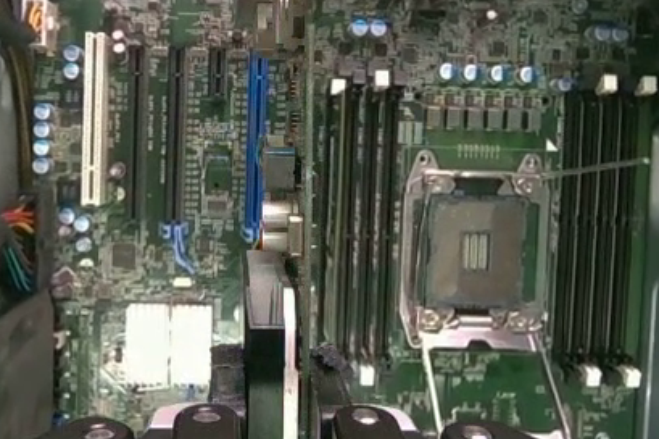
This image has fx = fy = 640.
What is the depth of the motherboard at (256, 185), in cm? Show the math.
Real size: about 31.5 cm
Edges: (38, 176), (645, 203)
Size in pixels = sqrt((645 - 38)^2 + (203 - 176)^2) = 608 px
Depth = focal length * real size / size in pixels = 640 * 31.5 / 608 = 33.2 cm
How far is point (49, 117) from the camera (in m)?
0.320
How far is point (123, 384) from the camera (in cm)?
33.0
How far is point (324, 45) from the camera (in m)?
0.325
